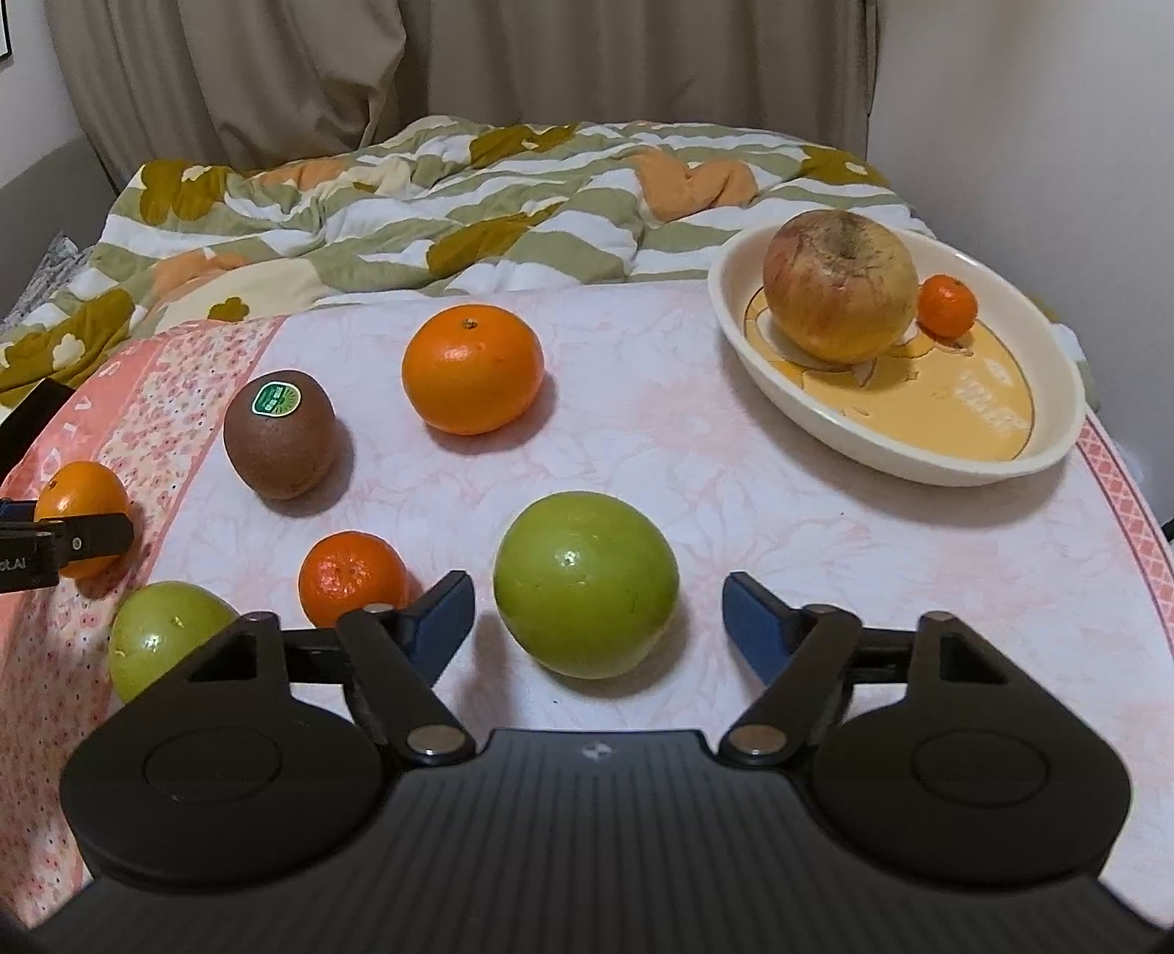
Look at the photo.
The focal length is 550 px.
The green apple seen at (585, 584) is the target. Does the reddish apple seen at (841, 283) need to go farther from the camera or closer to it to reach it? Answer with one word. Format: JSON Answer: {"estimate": "closer"}
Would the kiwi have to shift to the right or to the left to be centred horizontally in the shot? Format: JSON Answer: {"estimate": "right"}
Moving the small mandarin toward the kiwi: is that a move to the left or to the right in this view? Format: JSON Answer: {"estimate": "left"}
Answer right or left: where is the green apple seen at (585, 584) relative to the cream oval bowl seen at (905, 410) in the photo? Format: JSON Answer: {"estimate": "left"}
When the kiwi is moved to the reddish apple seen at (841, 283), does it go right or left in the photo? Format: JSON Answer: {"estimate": "right"}
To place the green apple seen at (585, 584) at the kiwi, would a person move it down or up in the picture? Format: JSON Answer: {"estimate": "up"}
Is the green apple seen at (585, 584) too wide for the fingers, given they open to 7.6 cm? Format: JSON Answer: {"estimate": false}
